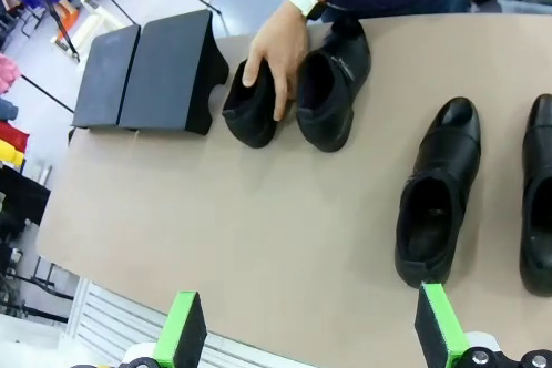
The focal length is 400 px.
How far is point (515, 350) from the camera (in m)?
0.411
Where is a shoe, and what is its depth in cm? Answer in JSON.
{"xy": [435, 193], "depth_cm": 47.9}
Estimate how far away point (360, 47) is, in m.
0.642
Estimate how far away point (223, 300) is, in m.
0.607
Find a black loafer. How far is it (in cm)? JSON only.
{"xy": [334, 71], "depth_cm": 57.8}
